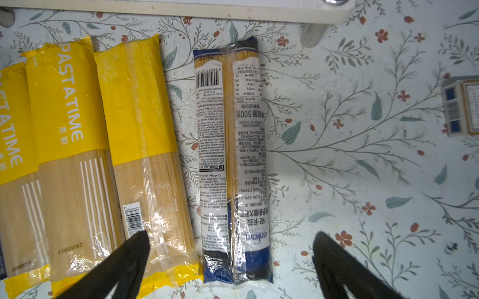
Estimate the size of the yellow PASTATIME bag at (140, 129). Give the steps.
Real span ~ 29.5 cm
Edge pixels: (125, 42), (168, 285)
Apparent span = sqrt((168 - 125)**2 + (285 - 42)**2) = 247 px
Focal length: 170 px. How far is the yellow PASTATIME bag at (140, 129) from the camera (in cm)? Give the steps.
Distance = focal length * real span / apparent span = 170 * 29.5 / 247 = 20.3 cm
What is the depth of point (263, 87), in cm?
22.8
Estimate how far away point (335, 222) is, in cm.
20.7
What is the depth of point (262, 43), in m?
0.231
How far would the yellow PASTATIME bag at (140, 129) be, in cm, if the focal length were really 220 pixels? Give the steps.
Distance = focal length * real span / apparent span = 220 * 29.5 / 247 = 26.3 cm
